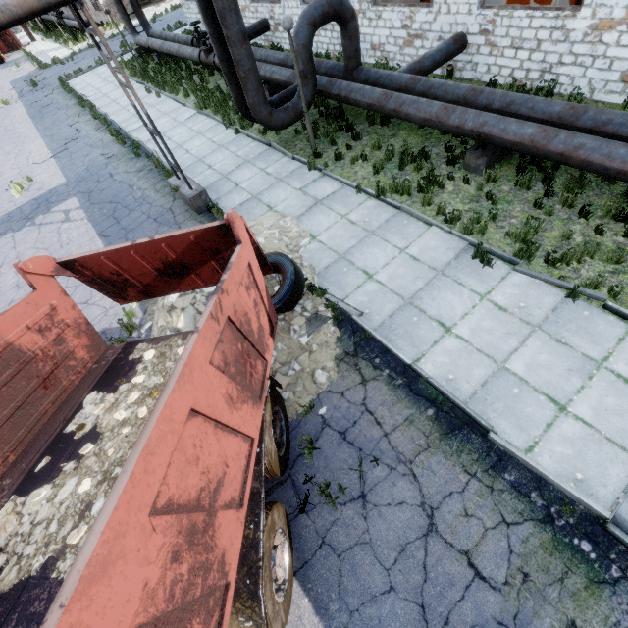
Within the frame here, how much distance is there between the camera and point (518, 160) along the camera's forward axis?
8.04m

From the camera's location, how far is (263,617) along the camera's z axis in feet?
9.95

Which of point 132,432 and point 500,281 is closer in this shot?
point 132,432

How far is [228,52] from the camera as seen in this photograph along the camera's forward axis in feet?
28.5

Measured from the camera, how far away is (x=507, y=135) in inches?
272

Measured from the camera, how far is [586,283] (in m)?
5.61

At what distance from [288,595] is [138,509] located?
11.4 ft

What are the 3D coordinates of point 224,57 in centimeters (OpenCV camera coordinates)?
(-250, -715, 875)

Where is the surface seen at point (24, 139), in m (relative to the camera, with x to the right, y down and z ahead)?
(-16.43, -9.87, 17.80)

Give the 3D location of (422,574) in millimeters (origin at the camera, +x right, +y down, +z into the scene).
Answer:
(1379, 3314, 3994)

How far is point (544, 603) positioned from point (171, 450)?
4.67m

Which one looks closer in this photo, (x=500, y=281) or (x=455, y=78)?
(x=500, y=281)

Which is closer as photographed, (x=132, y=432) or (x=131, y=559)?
(x=131, y=559)

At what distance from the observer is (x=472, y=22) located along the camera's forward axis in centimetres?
987

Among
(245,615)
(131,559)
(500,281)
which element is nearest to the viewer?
(131,559)

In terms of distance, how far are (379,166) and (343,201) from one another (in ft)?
5.22

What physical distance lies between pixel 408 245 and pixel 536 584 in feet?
19.4

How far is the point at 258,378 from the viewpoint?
376 cm

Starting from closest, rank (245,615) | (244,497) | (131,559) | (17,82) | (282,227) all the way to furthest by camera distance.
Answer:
(131,559) → (244,497) → (245,615) → (282,227) → (17,82)

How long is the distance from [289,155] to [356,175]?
104 inches

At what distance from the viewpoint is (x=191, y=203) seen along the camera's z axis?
30.7ft

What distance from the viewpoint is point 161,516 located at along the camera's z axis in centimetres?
171

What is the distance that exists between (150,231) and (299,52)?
6856 mm
